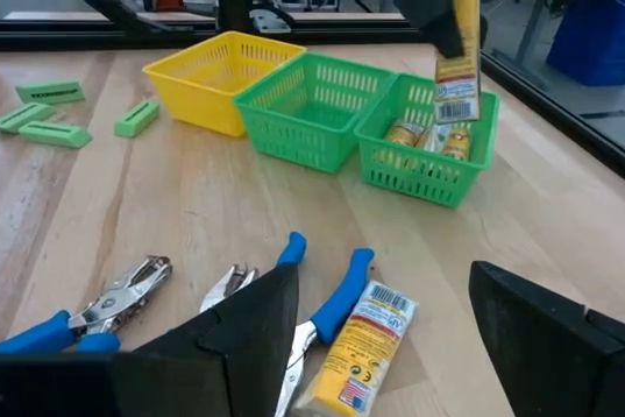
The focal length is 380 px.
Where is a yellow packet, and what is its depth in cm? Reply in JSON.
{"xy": [339, 395], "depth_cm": 18.8}
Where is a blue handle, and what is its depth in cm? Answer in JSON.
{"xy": [328, 319], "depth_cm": 22.5}
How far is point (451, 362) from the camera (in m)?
0.23
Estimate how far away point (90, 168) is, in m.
0.34
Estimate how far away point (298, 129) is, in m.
0.34
